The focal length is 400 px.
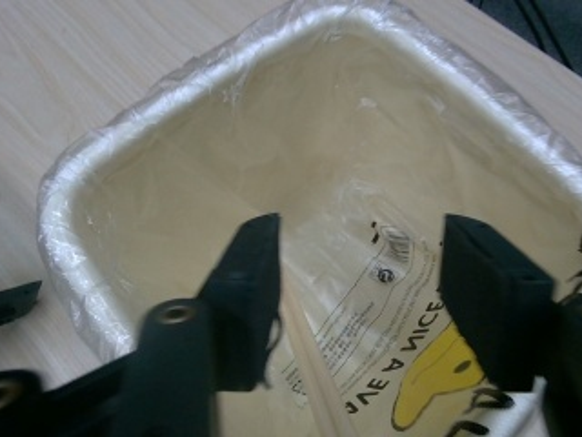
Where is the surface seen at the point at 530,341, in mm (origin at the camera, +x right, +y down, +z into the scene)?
(44, 23, 69)

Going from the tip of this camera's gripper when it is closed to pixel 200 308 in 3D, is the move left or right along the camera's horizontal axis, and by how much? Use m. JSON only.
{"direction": "left", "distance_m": 0.034}

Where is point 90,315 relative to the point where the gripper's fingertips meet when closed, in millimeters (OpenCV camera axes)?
(-77, 22, 9)

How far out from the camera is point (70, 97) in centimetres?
33.2

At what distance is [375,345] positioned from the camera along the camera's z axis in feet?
0.79

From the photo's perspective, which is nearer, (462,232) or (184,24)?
(462,232)

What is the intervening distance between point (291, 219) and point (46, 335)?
6.77 inches

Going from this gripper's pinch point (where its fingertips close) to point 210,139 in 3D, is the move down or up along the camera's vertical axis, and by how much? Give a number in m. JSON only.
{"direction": "up", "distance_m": 0.040}

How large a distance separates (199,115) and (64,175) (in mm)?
52

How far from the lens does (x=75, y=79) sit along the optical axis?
13.32 inches

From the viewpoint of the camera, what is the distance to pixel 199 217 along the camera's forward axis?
20.2cm

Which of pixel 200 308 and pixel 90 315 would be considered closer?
pixel 200 308

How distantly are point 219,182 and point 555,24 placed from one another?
1434 mm

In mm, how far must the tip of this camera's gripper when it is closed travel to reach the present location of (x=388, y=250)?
164

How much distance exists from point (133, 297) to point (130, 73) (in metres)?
0.27

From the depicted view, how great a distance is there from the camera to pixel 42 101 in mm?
331

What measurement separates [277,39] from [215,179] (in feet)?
0.23

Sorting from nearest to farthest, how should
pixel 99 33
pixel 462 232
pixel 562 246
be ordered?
pixel 462 232, pixel 562 246, pixel 99 33

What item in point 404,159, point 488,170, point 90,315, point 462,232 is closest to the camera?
point 462,232

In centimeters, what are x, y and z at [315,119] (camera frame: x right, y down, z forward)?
(1.4, -5.6, 22.1)

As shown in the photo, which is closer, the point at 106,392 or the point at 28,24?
the point at 106,392

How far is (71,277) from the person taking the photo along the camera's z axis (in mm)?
124

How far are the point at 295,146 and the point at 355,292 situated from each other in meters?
0.10

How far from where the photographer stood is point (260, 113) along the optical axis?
0.606ft

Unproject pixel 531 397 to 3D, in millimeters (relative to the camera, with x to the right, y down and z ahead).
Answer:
(72, 53, 111)

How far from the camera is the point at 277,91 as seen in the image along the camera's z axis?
0.18 metres

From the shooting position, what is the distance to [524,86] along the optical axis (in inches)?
13.09
